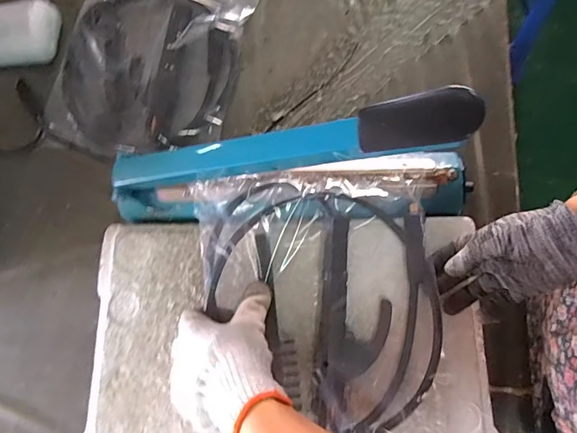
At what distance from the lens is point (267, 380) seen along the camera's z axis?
0.35 meters

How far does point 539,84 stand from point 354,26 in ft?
3.07

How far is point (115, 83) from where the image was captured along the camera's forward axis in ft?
1.94

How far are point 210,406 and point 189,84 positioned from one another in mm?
394

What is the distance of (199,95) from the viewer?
575 millimetres

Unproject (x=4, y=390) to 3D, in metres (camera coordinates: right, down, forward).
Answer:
(-0.321, 0.196, 0.538)

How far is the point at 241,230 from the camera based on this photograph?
445 mm

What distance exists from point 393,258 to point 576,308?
17.0 centimetres

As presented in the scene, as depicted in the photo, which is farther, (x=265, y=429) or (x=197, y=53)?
(x=197, y=53)

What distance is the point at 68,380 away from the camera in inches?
21.03

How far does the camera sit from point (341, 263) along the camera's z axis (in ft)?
1.45

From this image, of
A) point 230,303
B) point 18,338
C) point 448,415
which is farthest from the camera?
point 18,338

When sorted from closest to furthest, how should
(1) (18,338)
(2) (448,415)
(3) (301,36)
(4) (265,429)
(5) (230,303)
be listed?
(4) (265,429)
(2) (448,415)
(5) (230,303)
(1) (18,338)
(3) (301,36)

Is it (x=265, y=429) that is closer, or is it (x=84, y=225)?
(x=265, y=429)

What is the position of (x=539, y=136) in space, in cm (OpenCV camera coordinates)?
(75.9, -24.1, 125.7)

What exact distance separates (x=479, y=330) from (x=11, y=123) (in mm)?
625

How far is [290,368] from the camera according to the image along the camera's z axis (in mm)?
444

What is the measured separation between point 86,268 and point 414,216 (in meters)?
0.40

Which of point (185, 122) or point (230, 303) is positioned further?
point (185, 122)

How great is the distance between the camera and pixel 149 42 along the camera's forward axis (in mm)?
604

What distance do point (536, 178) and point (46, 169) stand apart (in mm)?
1241

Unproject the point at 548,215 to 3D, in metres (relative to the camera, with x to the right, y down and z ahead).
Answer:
(0.217, -0.001, 0.351)

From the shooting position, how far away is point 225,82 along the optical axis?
58.4 centimetres
